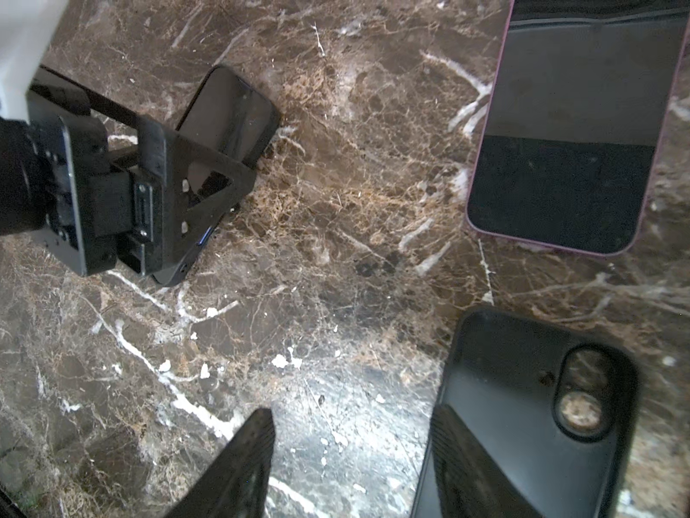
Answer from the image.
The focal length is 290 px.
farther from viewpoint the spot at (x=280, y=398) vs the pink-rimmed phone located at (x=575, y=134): The spot at (x=280, y=398)
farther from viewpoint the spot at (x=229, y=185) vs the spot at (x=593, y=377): The spot at (x=229, y=185)
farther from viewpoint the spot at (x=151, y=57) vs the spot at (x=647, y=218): The spot at (x=151, y=57)
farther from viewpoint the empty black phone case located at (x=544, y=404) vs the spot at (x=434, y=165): The spot at (x=434, y=165)
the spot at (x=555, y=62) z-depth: 13.6 cm
